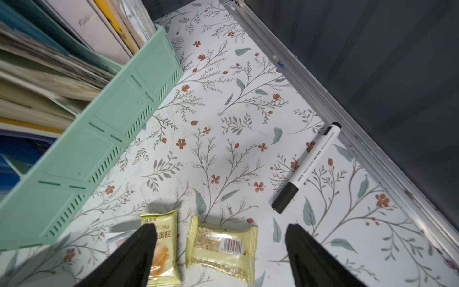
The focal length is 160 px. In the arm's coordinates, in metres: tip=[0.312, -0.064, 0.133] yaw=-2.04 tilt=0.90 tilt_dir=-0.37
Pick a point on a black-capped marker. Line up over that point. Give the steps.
Black-capped marker: at (307, 169)
Spot straight below the gripper: (235, 225)
Gap right in the image ≈ 0.097 m
Gap up in the image ≈ 0.064 m
Image right, in the arm's axes = (cos(yaw), sin(yaw)) = (cos(-2.04), sin(-2.04)) = (-0.452, -0.892)
Image up, in the arm's axes = (-sin(yaw), cos(yaw)) = (0.892, -0.452)
Move = gap right · image right + gap up · image up = 0.097 · (-0.452, -0.892) + 0.064 · (0.892, -0.452) = (0.013, -0.115) m
Goal = tip + move = (0.312, -0.064) + (0.013, -0.115) = (0.325, -0.179) m
Length of the move = √(0.013² + (-0.115)²) = 0.116 m
Lined up to begin with (within 0.02 m)? 0.116 ≥ 0.02, so no
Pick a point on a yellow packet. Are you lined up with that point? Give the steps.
Yellow packet: at (221, 244)
Spot straight below the gripper: (235, 225)
Gap right in the image ≈ -0.018 m
Gap up in the image ≈ -0.020 m
Image right, in the arm's axes = (cos(yaw), sin(yaw)) = (cos(-2.04), sin(-2.04)) = (-0.452, -0.892)
Image up, in the arm's axes = (-sin(yaw), cos(yaw)) = (0.892, -0.452)
Move = gap right · image right + gap up · image up = -0.018 · (-0.452, -0.892) + (-0.020) · (0.892, -0.452) = (-0.010, 0.025) m
Goal = tip + move = (0.312, -0.064) + (-0.010, 0.025) = (0.302, -0.039) m
Length of the move = √((-0.010)² + 0.025²) = 0.027 m
Lined up (within 0.02 m)? 0.027 ≥ 0.02, so no
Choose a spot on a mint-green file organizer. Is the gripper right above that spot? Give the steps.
Mint-green file organizer: at (99, 139)
Spot straight below the gripper: (235, 225)
Gap right in the image ≈ -0.187 m
Gap up in the image ≈ 0.101 m
Image right, in the arm's axes = (cos(yaw), sin(yaw)) = (cos(-2.04), sin(-2.04)) = (-0.452, -0.892)
Image up, in the arm's axes = (-sin(yaw), cos(yaw)) = (0.892, -0.452)
Move = gap right · image right + gap up · image up = -0.187 · (-0.452, -0.892) + 0.101 · (0.892, -0.452) = (0.175, 0.121) m
Goal = tip + move = (0.312, -0.064) + (0.175, 0.121) = (0.487, 0.057) m
Length of the move = √(0.175² + 0.121²) = 0.213 m
Lined up (within 0.02 m)? 0.213 ≥ 0.02, so no
